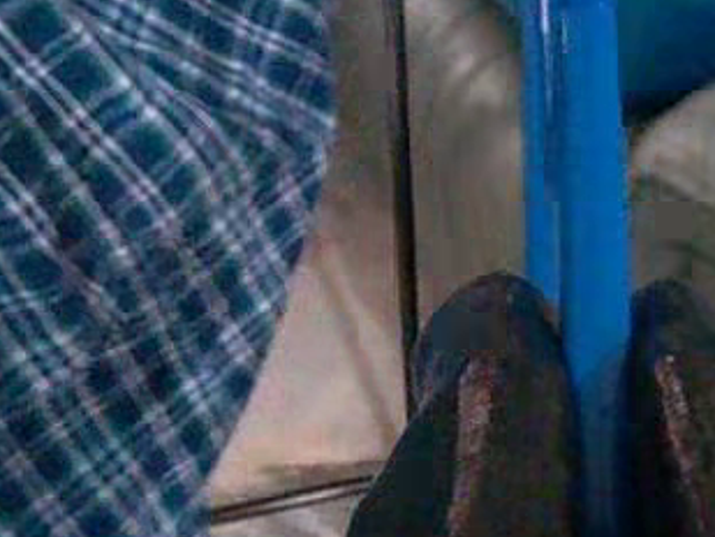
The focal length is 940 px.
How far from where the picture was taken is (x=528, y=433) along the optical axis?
0.221 ft

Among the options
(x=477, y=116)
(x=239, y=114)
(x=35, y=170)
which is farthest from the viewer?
(x=477, y=116)

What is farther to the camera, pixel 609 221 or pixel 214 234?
pixel 214 234

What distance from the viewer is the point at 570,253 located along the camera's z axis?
0.270 feet

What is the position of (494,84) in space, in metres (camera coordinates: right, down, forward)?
(0.105, -0.140, 0.710)

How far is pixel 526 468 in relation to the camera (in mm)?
65

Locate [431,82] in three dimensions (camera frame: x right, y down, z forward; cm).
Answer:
(6.3, -15.4, 78.0)

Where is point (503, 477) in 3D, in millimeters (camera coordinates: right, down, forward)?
(10, 14, 63)

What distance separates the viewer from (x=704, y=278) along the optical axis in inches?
20.28

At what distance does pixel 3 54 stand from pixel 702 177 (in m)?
0.39

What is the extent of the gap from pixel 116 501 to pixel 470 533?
19.0 centimetres

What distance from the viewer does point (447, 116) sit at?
75.0 cm

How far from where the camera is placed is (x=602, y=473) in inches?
2.85

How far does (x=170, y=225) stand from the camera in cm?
21.8

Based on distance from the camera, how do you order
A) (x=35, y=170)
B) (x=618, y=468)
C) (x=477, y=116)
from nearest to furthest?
(x=618, y=468)
(x=35, y=170)
(x=477, y=116)

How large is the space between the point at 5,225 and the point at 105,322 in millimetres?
34

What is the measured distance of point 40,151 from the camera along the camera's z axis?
0.19m

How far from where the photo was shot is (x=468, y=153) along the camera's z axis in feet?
2.35

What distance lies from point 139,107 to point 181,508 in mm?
107

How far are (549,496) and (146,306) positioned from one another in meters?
0.17

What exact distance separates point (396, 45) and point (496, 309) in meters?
0.74

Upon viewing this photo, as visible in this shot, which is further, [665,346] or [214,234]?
[214,234]
